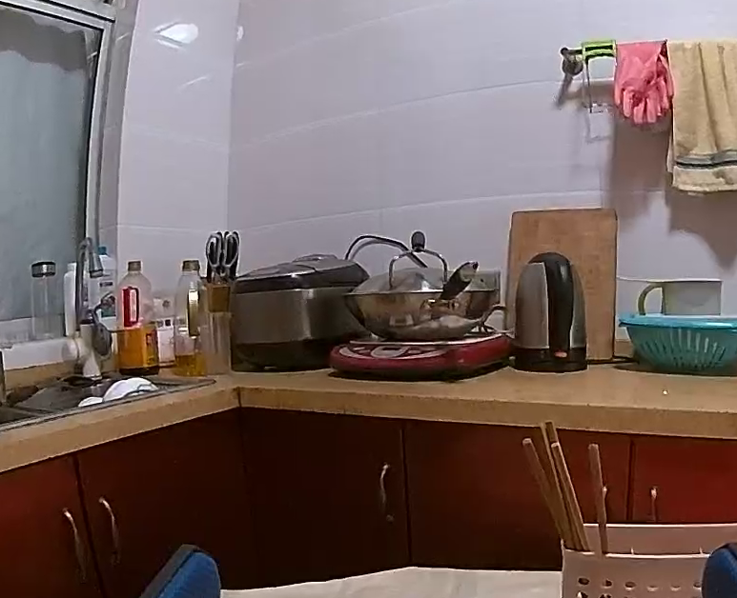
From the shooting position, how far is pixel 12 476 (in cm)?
68.9

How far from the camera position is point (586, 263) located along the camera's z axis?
1270mm

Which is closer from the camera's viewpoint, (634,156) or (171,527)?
(171,527)

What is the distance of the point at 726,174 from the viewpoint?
41.85 inches

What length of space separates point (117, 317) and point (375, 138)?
83.2cm

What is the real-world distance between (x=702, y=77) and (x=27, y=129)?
1765 mm

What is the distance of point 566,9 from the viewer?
1334 mm

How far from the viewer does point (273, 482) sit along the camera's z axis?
1081 mm

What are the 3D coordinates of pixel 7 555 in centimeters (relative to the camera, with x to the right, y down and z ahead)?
(-52.5, 32.6, 65.4)

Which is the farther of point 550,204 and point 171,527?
point 550,204

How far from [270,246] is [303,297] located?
1.928ft

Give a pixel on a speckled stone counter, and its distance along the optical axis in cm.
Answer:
(560, 403), 78.7 cm

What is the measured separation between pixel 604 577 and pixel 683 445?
0.40 m

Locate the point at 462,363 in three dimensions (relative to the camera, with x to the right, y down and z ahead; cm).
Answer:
(16.9, 11.5, 104.3)

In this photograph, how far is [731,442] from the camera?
0.66 metres

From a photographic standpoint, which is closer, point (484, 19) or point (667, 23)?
point (667, 23)

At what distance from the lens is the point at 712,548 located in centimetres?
40.8

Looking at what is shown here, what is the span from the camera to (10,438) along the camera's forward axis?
708 mm
